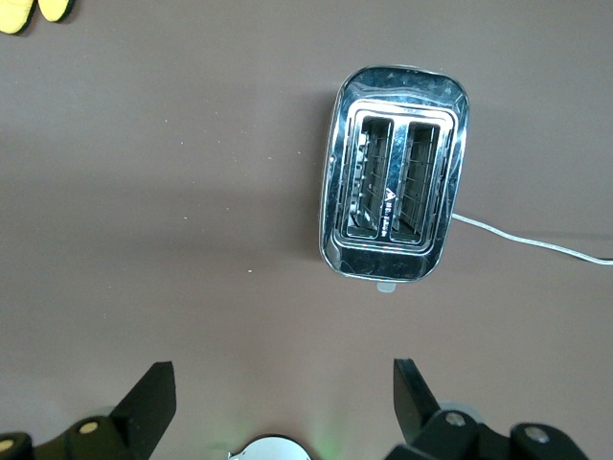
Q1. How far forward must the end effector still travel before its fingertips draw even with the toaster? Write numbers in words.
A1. twenty-seven centimetres

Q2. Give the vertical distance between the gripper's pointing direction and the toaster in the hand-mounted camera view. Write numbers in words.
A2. eight centimetres up

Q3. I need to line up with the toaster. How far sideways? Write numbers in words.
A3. eleven centimetres to the right

